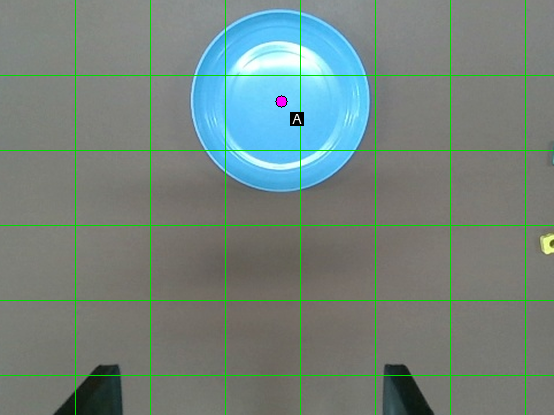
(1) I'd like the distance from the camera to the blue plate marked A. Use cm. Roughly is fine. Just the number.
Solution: 51
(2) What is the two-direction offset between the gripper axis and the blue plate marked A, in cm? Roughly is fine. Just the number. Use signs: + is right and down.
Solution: [1, -15]
